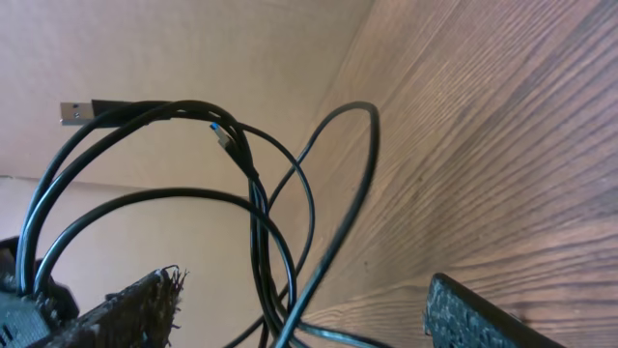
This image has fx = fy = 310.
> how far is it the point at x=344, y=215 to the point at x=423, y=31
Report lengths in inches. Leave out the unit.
11.1
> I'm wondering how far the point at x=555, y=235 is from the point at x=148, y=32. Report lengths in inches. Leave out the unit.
21.7
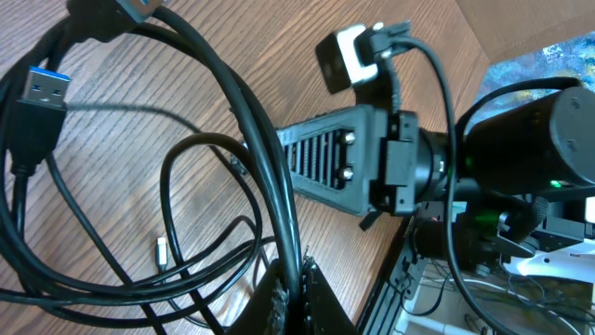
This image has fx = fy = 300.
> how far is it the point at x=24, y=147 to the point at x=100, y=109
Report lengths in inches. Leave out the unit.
8.3
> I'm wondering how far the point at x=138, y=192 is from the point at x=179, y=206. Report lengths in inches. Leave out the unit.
1.8
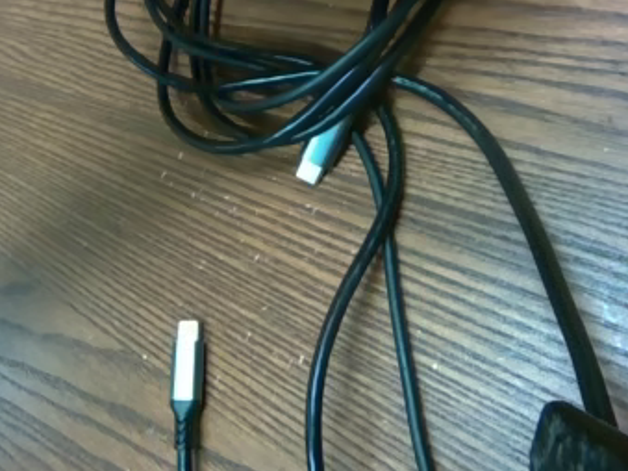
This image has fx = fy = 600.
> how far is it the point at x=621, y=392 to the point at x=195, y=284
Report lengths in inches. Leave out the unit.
5.4
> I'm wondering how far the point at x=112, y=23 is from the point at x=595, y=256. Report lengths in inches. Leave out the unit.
8.7
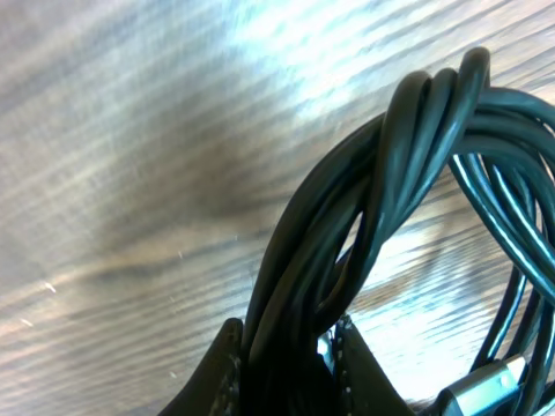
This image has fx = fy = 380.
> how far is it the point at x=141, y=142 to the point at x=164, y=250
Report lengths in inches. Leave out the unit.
1.8
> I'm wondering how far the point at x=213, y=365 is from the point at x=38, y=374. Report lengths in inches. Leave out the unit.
5.8
